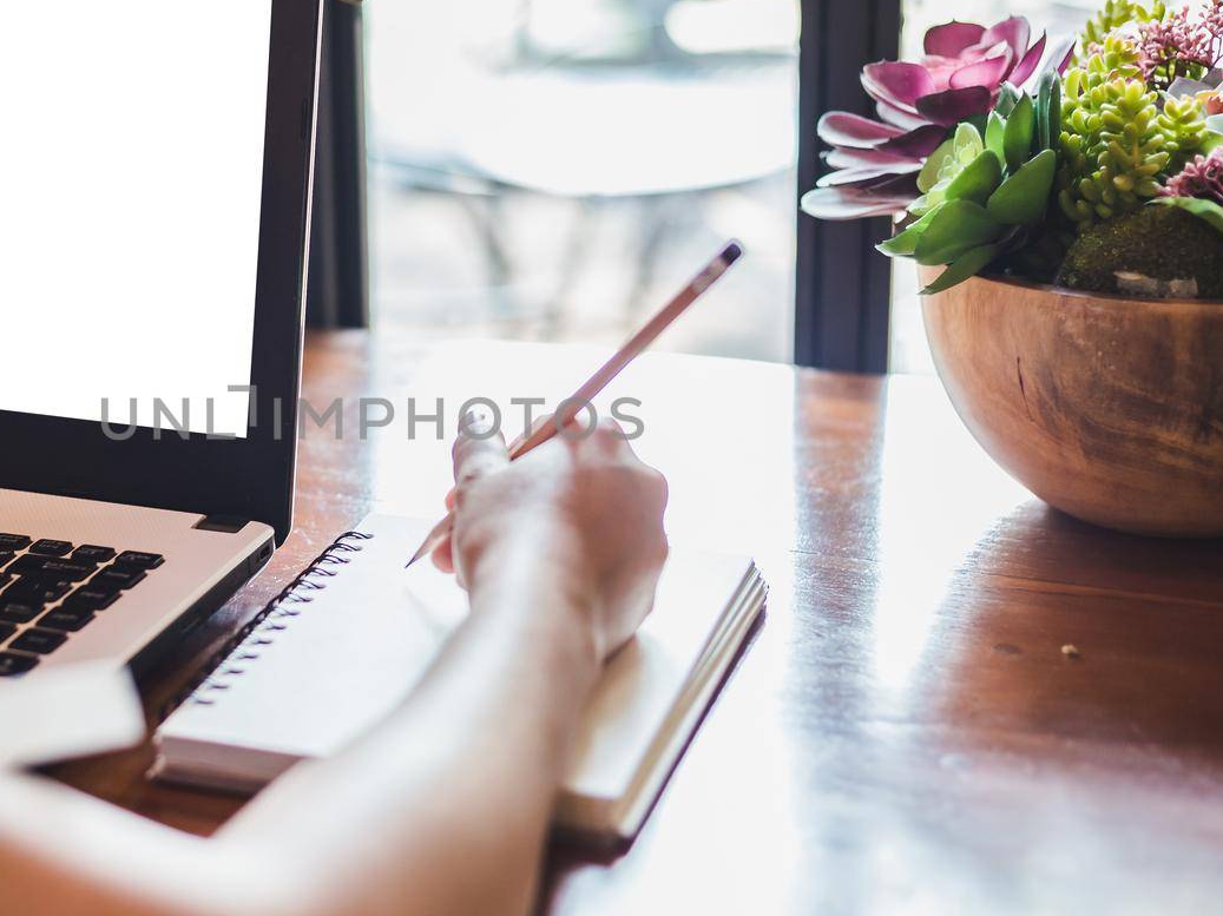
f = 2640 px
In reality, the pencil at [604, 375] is 0.2 inches wide.
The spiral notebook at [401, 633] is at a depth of 34.0 inches.
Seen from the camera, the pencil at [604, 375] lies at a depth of 35.4 inches.
